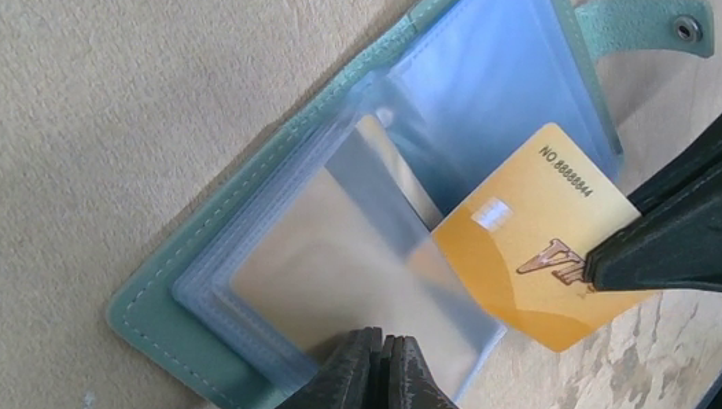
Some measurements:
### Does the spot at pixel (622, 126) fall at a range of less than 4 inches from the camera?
no

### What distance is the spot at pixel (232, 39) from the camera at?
5.3 inches

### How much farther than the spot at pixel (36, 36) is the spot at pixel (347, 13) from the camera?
1.5 inches

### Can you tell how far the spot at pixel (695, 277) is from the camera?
6.7 inches

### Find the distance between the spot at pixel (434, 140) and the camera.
6.4 inches

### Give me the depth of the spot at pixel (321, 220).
5.5 inches

